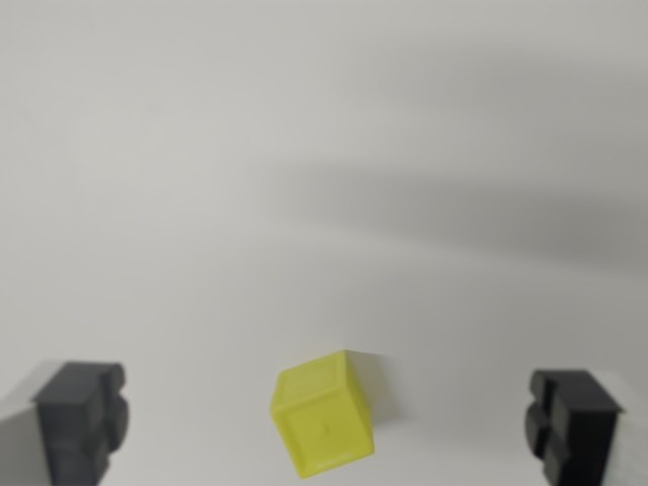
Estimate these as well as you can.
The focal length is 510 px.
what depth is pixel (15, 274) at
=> It's roughly 37.5 cm from the lens.
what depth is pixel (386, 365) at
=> It's roughly 38.3 cm from the lens.
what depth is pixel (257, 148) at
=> It's roughly 35.4 cm from the lens.
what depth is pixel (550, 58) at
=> It's roughly 33.8 cm from the lens.
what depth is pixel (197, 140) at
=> It's roughly 35.4 cm from the lens.
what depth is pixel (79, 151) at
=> It's roughly 35.7 cm from the lens.
